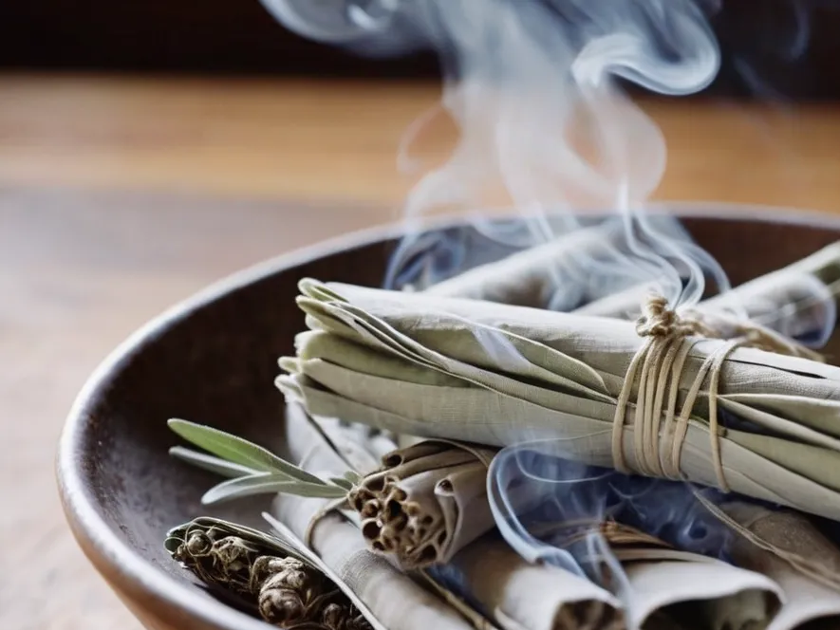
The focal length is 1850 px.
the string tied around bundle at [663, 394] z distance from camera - 31.3 cm
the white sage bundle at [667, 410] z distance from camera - 31.1 cm
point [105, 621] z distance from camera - 36.3 cm
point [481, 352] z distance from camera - 32.6 cm
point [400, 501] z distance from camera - 30.1 cm
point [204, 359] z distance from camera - 37.7 cm
